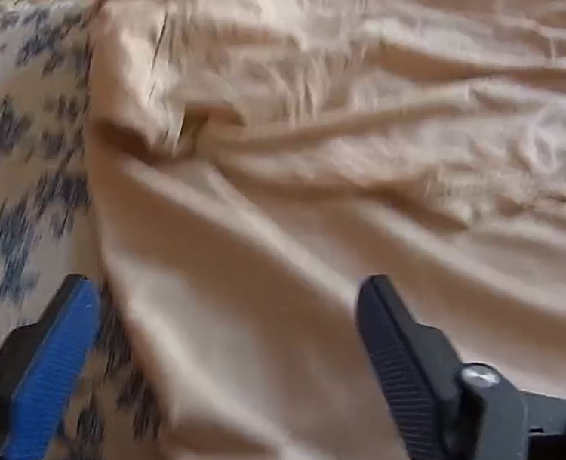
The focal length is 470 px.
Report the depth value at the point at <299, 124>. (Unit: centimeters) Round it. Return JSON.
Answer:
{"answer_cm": 22}
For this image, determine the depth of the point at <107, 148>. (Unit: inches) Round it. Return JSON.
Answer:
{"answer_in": 8}
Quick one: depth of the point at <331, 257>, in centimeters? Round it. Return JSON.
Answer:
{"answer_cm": 19}
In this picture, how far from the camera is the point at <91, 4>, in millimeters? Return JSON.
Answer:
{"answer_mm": 290}
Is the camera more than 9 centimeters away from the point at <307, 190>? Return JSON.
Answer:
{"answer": true}
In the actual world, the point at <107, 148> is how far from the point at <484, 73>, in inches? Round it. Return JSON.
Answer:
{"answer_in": 10}
